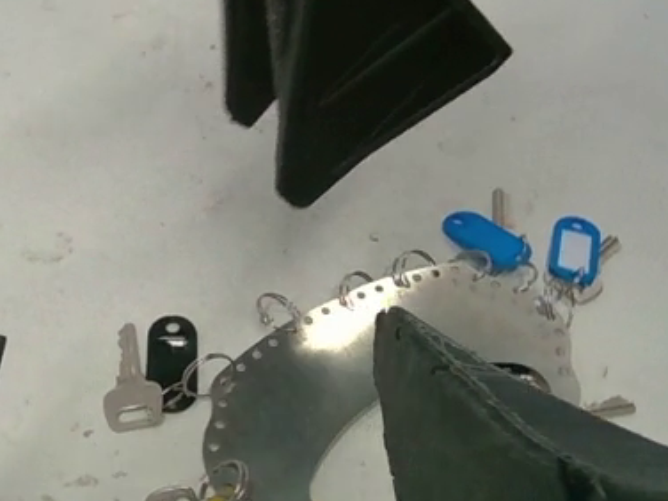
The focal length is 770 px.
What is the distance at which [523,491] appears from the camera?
3.21 inches

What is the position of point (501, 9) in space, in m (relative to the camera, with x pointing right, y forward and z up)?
(0.116, 0.563, 0.170)

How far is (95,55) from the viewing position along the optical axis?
0.47 m

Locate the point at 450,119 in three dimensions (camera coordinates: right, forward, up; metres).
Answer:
(0.066, 0.469, 0.077)

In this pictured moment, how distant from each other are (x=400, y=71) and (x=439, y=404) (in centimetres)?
14.6

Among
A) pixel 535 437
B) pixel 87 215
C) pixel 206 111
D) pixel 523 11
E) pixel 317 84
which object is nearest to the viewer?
pixel 535 437

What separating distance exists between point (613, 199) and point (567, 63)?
127mm

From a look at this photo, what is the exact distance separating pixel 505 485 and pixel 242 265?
0.29m

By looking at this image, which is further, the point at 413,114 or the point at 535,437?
the point at 413,114

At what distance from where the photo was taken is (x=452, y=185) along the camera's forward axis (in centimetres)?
43.0

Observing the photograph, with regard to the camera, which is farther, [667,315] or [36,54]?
[36,54]

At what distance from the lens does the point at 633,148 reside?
47.2 centimetres

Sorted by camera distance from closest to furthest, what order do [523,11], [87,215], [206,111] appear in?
[87,215] < [206,111] < [523,11]

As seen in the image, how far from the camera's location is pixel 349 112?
0.781ft

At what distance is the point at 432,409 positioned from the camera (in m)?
0.11

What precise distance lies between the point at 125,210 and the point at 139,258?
0.03 m

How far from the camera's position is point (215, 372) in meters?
0.33

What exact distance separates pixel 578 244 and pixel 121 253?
229 mm

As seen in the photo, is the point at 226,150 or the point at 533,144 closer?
the point at 226,150

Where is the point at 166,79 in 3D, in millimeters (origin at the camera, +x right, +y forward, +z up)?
(-104, 464, 106)

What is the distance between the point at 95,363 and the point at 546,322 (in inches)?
8.06

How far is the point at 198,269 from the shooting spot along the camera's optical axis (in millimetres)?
367

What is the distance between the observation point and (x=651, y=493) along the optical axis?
6.6 cm
